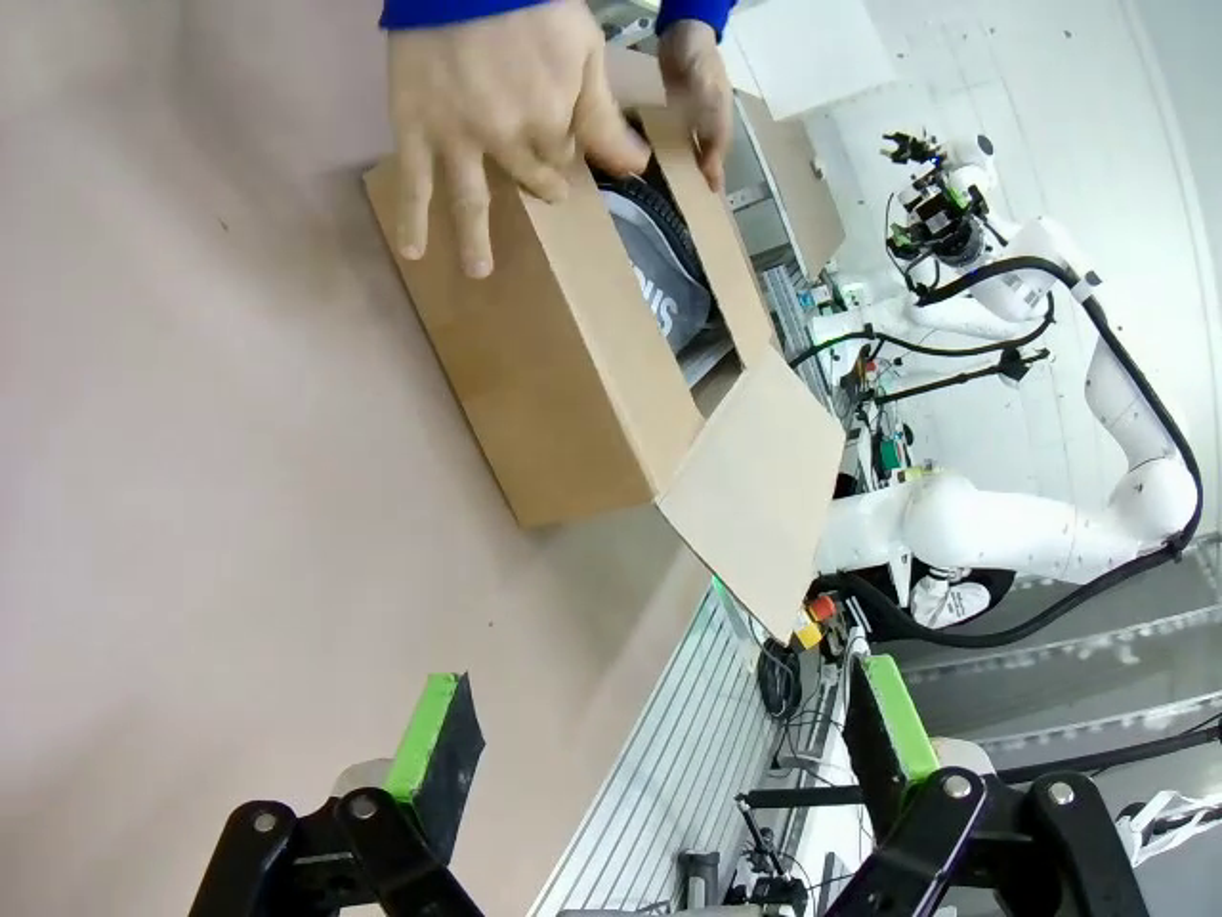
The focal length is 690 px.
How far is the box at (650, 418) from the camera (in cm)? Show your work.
True size ≈ 26.9 cm
Opposite edges: (536, 200), (749, 608)
Size in pixels = √((749 − 536)² + (608 − 200)²) = 460 px
Distance from the camera = focal length × true size / size in pixels = 690 × 26.9 / 460 = 40.4 cm
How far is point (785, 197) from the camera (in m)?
1.866
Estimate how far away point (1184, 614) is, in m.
2.571
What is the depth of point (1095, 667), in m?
2.655
